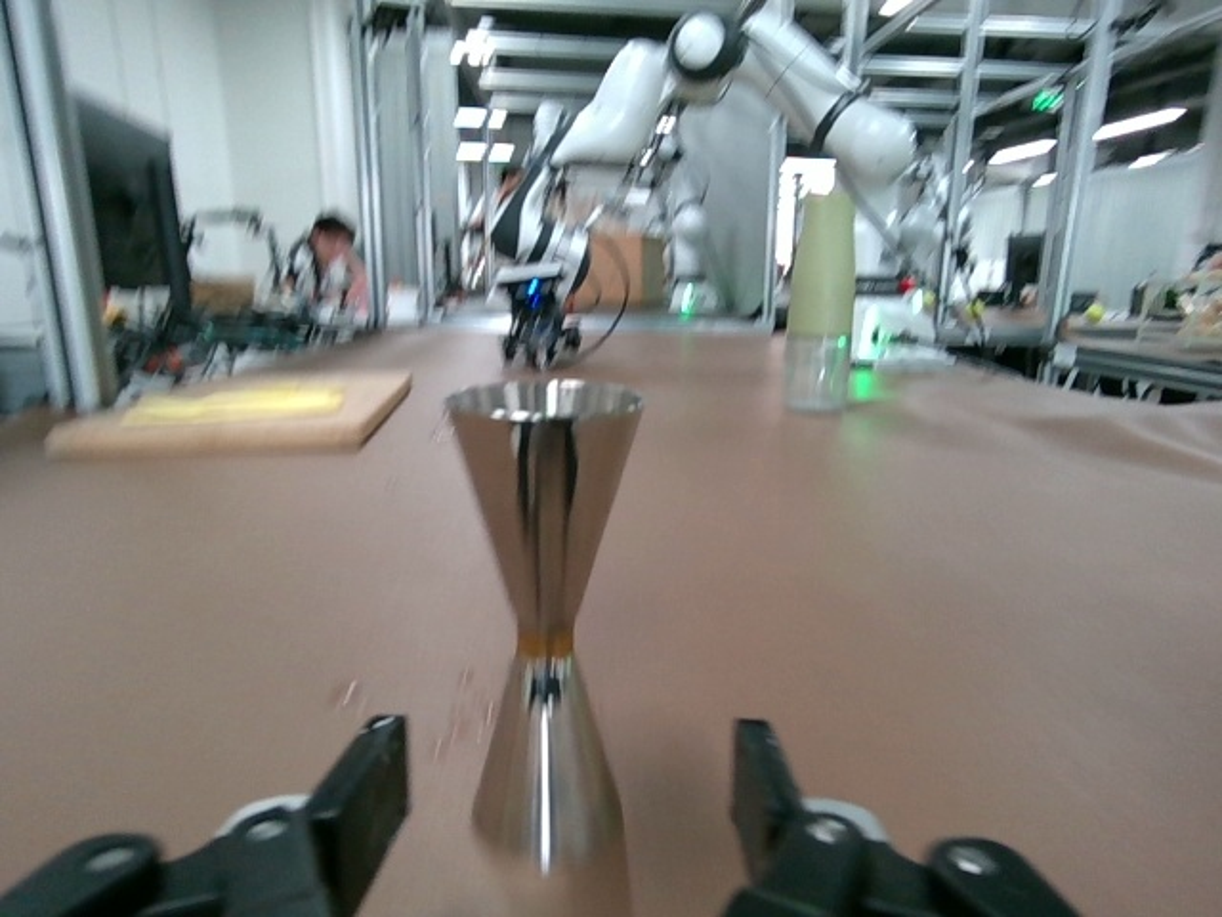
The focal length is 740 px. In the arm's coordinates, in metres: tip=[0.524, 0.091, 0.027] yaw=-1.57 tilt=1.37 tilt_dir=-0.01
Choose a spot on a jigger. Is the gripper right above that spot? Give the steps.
Jigger: at (548, 631)
Spot straight below the gripper: (573, 883)
Offset right in the image: about -0.008 m
Offset up in the image: about 0.034 m
Image right, in the arm's axes = (cos(yaw), sin(yaw)) = (cos(-1.57), sin(-1.57)) = (0.001, -1.000)
Image up, in the arm's axes = (-sin(yaw), cos(yaw)) = (1.000, 0.001)
Move = offset right * image right + offset up * image up = -0.008 * (0.001, -1.000) + 0.034 * (1.000, 0.001) = (0.034, 0.008) m
Goal = tip + move = (0.524, 0.091) + (0.034, 0.008) = (0.558, 0.099) m
Distance to move = sqrt(0.034^2 + 0.008^2) = 0.035 m
Lined up (within 0.02 m)? 0.035 >= 0.02, so no
